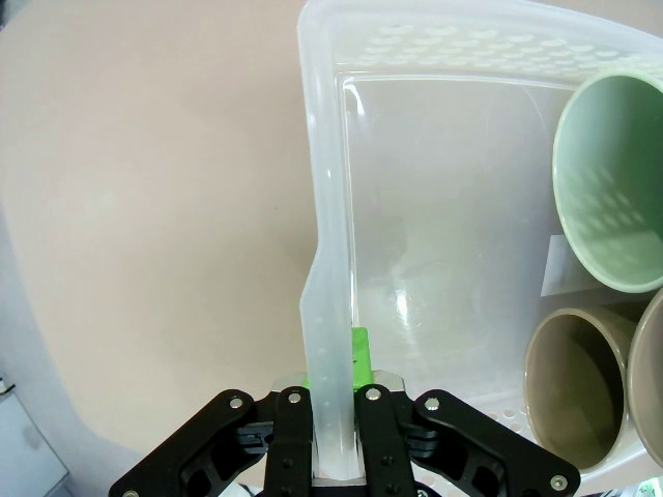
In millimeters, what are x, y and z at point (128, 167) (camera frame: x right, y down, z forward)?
(-169, -72, 277)

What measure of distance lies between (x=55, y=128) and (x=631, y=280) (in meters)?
0.47

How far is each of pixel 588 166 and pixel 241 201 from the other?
0.730 feet

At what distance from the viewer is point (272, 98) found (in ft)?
0.76

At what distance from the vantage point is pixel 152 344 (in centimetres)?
33.4

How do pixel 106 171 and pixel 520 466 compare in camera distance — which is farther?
pixel 106 171

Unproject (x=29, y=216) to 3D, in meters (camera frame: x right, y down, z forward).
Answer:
(-0.354, -0.043, 0.337)

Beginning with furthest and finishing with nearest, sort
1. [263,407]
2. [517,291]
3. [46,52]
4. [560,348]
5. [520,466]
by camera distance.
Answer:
[46,52]
[517,291]
[560,348]
[263,407]
[520,466]

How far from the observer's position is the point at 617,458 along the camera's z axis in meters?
0.13

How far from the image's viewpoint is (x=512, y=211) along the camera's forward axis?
22.1 cm

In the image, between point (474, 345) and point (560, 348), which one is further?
point (474, 345)

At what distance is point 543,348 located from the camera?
0.20 m

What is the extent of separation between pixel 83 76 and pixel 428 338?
369mm

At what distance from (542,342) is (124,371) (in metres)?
0.41

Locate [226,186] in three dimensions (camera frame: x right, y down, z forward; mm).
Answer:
(-75, -48, 260)

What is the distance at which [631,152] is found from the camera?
0.506ft

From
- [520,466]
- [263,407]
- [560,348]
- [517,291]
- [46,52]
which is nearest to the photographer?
[520,466]

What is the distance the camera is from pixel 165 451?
3.37 inches

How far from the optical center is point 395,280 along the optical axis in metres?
0.25

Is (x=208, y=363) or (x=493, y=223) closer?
(x=493, y=223)

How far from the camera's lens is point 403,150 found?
8.63 inches

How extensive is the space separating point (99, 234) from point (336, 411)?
11.97 inches

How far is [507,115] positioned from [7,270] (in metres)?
0.60
